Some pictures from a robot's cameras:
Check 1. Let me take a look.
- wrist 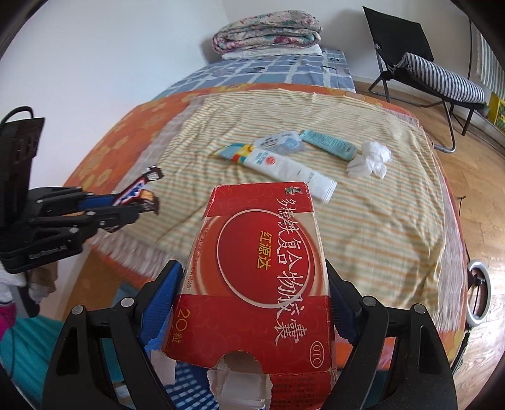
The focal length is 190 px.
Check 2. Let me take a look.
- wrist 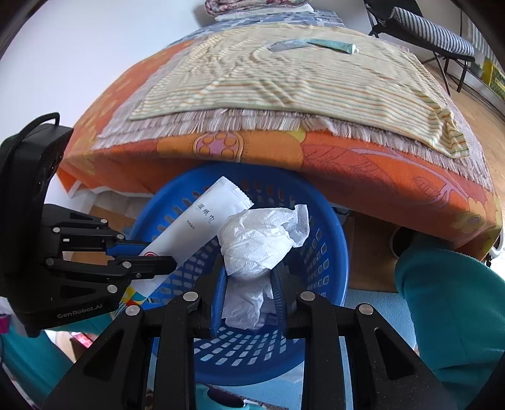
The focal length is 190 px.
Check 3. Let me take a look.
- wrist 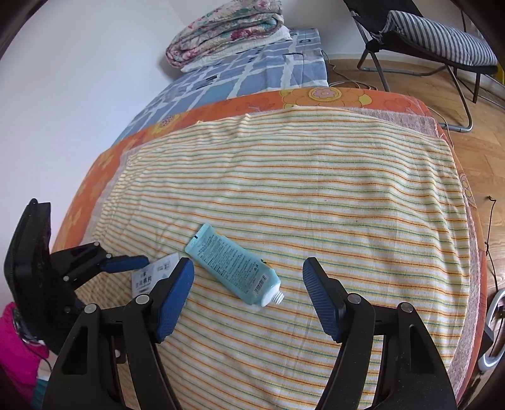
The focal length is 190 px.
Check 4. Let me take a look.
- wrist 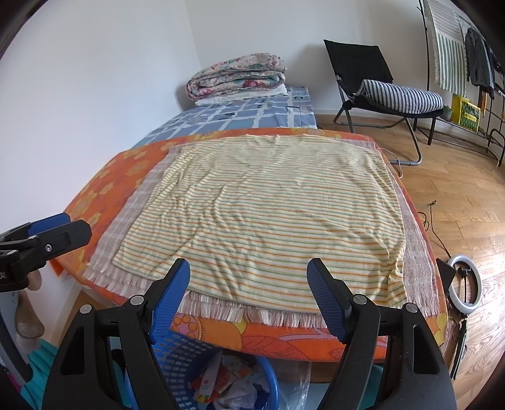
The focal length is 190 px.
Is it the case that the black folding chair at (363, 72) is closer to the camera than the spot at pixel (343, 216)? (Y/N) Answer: N
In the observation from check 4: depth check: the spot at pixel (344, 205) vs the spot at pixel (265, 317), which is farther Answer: the spot at pixel (344, 205)
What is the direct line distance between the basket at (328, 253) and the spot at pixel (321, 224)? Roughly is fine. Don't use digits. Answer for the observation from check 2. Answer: three centimetres
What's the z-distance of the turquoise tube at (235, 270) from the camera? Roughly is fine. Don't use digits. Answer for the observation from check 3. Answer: sixteen centimetres
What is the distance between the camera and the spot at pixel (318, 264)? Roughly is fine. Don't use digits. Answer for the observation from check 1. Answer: nine centimetres
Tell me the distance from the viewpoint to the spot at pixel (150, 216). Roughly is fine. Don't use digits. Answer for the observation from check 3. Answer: twenty-four centimetres
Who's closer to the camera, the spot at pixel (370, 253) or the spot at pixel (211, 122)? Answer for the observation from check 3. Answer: the spot at pixel (370, 253)
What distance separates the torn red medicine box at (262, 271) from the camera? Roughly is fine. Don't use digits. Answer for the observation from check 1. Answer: nine centimetres
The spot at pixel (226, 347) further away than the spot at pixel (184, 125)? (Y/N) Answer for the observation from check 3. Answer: N
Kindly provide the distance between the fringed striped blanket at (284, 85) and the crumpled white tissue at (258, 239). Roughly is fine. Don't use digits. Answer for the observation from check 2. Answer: nineteen centimetres
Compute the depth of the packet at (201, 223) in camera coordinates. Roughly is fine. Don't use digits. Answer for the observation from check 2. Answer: sixteen centimetres
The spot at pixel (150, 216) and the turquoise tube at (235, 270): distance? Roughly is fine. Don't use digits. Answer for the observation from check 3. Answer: sixteen centimetres
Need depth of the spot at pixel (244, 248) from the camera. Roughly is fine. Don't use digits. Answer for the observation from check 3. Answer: seventeen centimetres
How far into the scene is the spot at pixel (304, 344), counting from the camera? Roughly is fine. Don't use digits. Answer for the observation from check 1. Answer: six centimetres
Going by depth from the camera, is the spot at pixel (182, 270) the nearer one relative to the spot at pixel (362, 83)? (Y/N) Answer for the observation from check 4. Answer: Y
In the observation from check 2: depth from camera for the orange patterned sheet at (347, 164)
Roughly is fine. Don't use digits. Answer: fourteen centimetres
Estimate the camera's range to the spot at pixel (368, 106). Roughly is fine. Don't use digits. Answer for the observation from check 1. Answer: thirty-six centimetres
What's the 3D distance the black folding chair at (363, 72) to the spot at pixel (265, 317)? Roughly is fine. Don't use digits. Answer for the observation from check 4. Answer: one hundred sixty-seven centimetres
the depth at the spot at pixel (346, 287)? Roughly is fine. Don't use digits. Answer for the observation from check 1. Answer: eight centimetres
